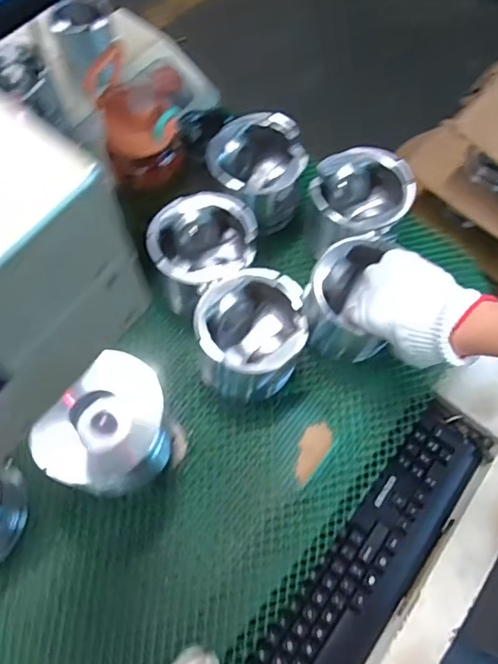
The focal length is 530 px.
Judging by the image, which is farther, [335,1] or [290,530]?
[335,1]

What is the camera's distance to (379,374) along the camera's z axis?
614 mm

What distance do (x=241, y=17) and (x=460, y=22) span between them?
32.04 inches

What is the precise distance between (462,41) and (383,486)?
1.752 metres

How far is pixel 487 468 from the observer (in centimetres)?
66.3

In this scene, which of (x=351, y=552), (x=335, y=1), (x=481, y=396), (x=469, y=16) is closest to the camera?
(x=351, y=552)

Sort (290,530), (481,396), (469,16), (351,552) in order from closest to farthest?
(290,530)
(351,552)
(481,396)
(469,16)

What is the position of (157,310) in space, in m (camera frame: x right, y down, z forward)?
(-0.106, -0.025, 0.619)

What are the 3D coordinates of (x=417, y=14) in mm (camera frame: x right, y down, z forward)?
(592, -1119, 1869)

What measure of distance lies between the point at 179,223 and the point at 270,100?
5.784 feet

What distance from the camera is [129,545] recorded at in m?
0.531

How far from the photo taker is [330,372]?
60.5 centimetres

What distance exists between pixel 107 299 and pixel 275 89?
85.05 inches

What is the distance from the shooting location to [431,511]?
639 mm

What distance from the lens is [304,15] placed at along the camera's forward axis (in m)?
2.040

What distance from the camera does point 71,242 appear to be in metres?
0.163

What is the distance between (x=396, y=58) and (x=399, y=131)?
9.99 inches

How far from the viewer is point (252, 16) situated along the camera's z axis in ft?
6.773

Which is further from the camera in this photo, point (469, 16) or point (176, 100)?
point (469, 16)

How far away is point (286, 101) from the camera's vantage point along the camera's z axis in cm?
213.7

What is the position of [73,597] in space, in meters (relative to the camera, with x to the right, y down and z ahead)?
(-0.170, 0.258, 0.515)

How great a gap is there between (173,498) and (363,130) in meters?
1.881
